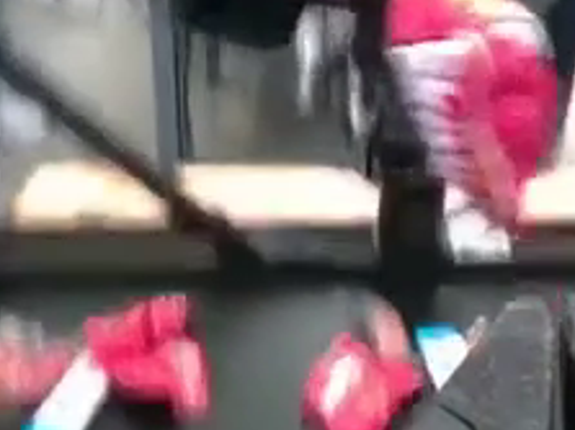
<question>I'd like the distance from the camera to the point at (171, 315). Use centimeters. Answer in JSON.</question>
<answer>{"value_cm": 62.3}</answer>
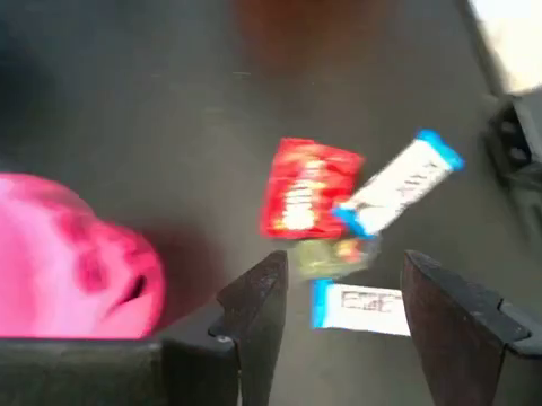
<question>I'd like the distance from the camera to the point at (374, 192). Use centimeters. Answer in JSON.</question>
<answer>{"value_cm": 26.1}</answer>
